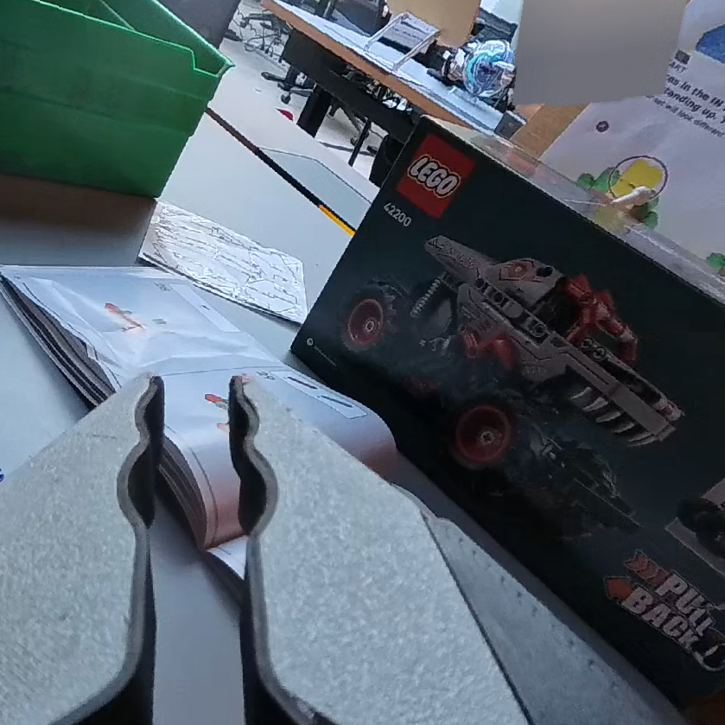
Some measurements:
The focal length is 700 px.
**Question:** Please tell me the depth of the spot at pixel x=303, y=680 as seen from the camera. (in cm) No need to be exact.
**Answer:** 7 cm

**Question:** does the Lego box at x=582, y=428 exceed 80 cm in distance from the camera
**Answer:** no

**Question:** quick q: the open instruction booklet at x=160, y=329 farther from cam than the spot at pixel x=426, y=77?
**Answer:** no

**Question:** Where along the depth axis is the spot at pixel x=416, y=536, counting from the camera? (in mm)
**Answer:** 94 mm

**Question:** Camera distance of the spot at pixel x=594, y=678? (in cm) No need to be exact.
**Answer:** 8 cm

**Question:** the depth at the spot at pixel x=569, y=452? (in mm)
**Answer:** 344 mm

